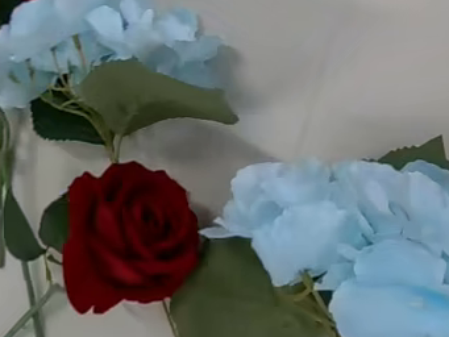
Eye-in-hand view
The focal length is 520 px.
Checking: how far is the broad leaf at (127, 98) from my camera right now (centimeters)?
Roughly 27.8 centimeters from the viewpoint.
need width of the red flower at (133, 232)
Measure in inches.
Just about 3.0 inches.
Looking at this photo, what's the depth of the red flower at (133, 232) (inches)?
Estimated at 11.2 inches.
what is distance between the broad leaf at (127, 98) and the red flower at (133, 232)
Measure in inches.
Straight line: 2.9 inches.
